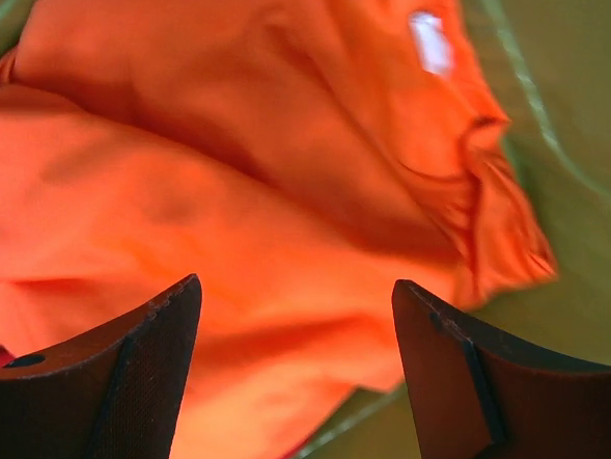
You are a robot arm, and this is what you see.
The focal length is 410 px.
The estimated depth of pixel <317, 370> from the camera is 0.19 m.
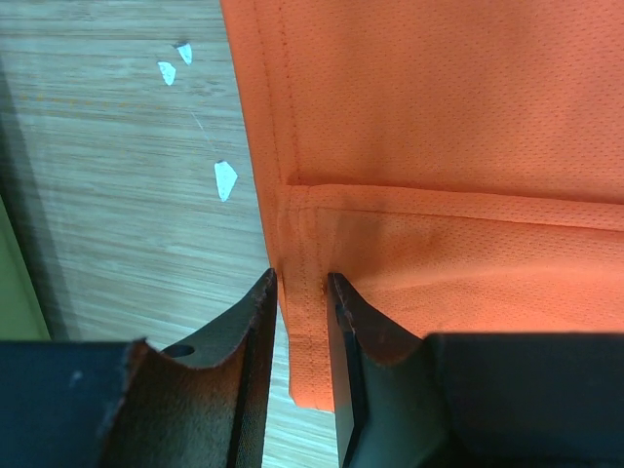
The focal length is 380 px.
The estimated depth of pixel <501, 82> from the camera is 0.11 m.
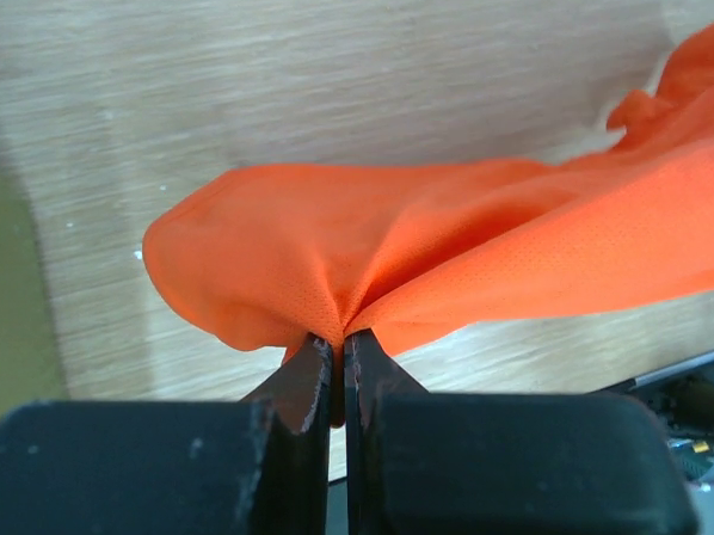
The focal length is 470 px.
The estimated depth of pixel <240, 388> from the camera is 0.44 m.
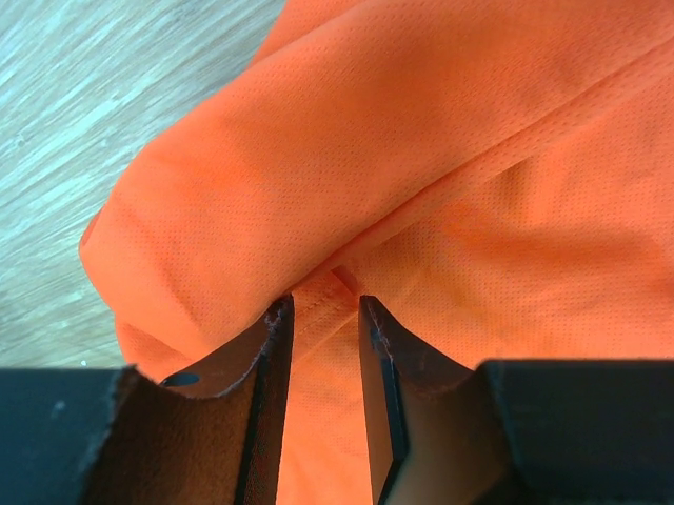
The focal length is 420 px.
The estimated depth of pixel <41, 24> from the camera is 0.17 m.
